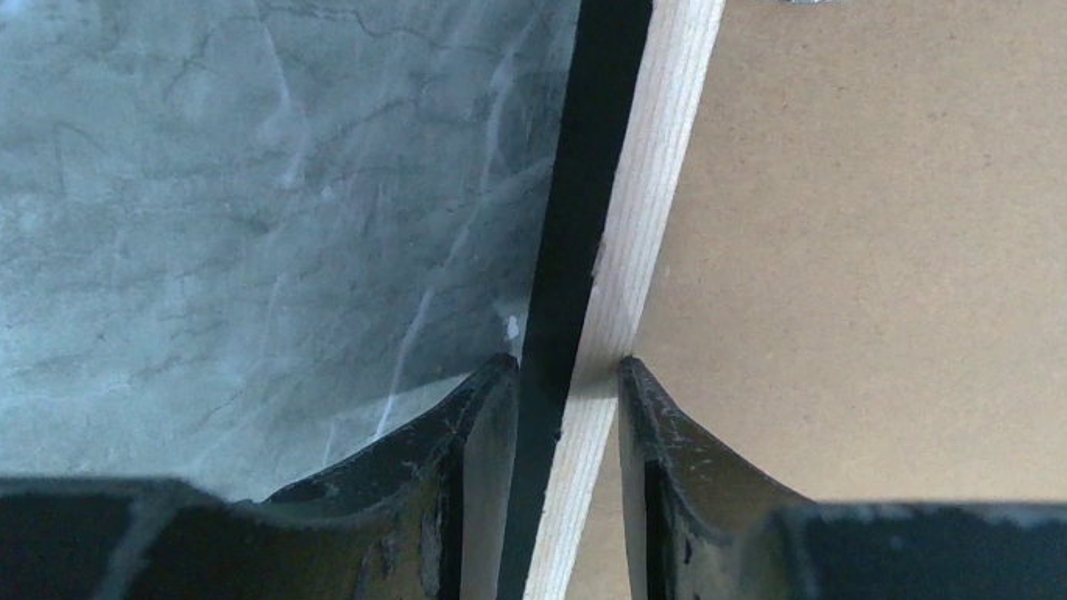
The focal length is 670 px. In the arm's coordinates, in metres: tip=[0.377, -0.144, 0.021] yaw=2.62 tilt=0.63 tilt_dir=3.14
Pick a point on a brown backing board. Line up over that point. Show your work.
Brown backing board: pixel (950, 318)
Spot straight below the gripper: (565, 366)
Gap right in the picture ≈ 0.119 m
Gap up in the picture ≈ -0.020 m (measured in the arm's xy plane; from this camera angle, the point appears above the landing spot)
Picture right, in the arm's axes = (cos(yaw), sin(yaw)) = (cos(2.62), sin(2.62)) = (-0.867, 0.498)
Picture up, in the arm's axes = (-sin(yaw), cos(yaw)) = (-0.498, -0.867)
Move = gap right · picture right + gap up · picture up = 0.119 · (-0.867, 0.498) + (-0.020) · (-0.498, -0.867) = (-0.093, 0.077) m
New position = tip + move = (0.377, -0.144) + (-0.093, 0.077) = (0.284, -0.067) m
Distance to move = √((-0.093)² + 0.077²) = 0.121 m
Lined up already (within 0.02 m)? 0.121 ≥ 0.02, so no
